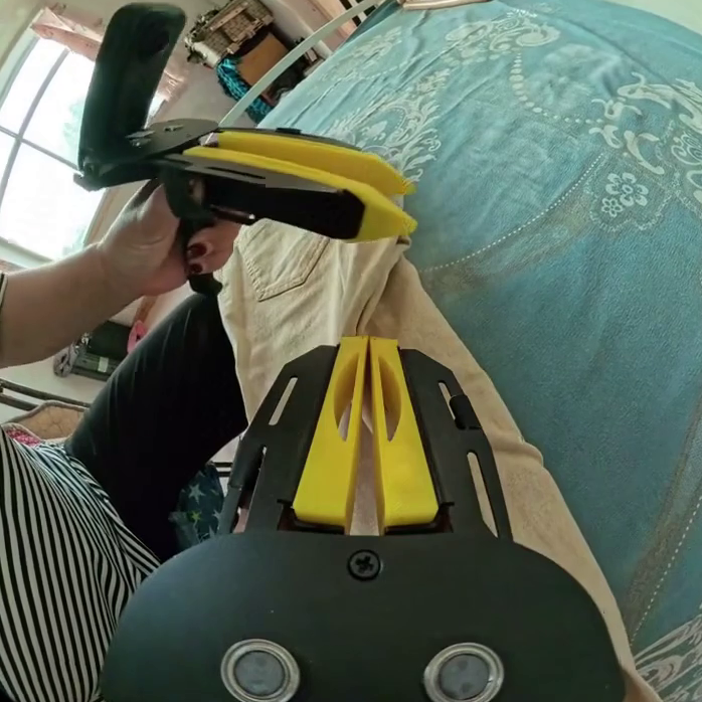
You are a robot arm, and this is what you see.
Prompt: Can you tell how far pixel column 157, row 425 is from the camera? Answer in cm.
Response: 34.2 cm.

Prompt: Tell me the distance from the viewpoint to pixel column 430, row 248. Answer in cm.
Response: 24.0 cm.

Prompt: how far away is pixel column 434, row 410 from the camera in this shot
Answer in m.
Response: 0.084 m.

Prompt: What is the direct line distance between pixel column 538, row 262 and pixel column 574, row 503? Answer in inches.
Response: 6.7 in.

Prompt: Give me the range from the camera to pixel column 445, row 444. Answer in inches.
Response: 2.9 in.

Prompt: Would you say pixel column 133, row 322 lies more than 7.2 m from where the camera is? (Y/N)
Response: N.

